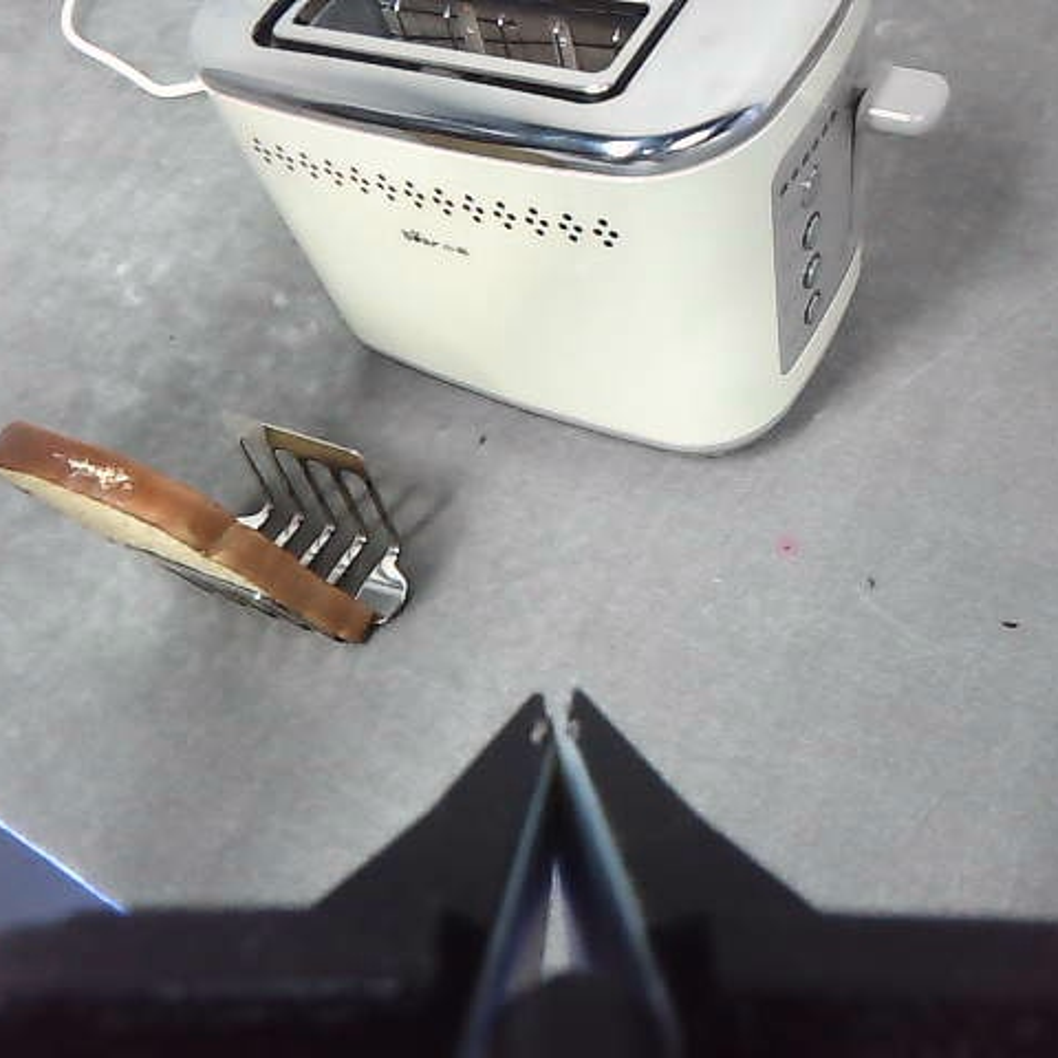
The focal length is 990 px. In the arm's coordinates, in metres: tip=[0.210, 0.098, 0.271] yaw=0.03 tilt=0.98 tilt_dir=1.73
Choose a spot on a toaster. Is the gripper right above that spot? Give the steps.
Toaster: at (580, 208)
Spot straight below the gripper: (687, 1043)
Error right in the picture ~ -0.011 m
Error up in the picture ~ 0.226 m
Picture right, in the arm's axes = (cos(yaw), sin(yaw)) = (cos(0.03), sin(0.03)) = (1.000, 0.030)
Picture up, in the arm's axes = (-sin(yaw), cos(yaw)) = (-0.030, 1.000)
Move = error right * picture right + error up * picture up = -0.011 * (1.000, 0.030) + 0.226 * (-0.030, 1.000) = (-0.018, 0.226) m
New position = tip + move = (0.210, 0.098) + (-0.018, 0.226) = (0.192, 0.324) m
Length of the move = sqrt((-0.018)**2 + 0.226**2) = 0.227 m
Lined up (within 0.02 m)? 0.227 >= 0.02, so no
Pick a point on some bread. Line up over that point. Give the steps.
Bread: at (122, 497)
Spot straight below the gripper: (687, 1043)
Error right in the picture ~ -0.164 m
Error up in the picture ~ 0.142 m
Picture right, in the arm's axes = (cos(yaw), sin(yaw)) = (cos(0.03), sin(0.03)) = (1.000, 0.030)
Picture up, in the arm's axes = (-sin(yaw), cos(yaw)) = (-0.030, 1.000)
Move = error right * picture right + error up * picture up = -0.164 * (1.000, 0.030) + 0.142 * (-0.030, 1.000) = (-0.168, 0.137) m
New position = tip + move = (0.210, 0.098) + (-0.168, 0.137) = (0.042, 0.235) m
Length of the move = sqrt((-0.168)**2 + 0.137**2) = 0.217 m
Lined up to begin with (within 0.02 m)? 0.217 >= 0.02, so no
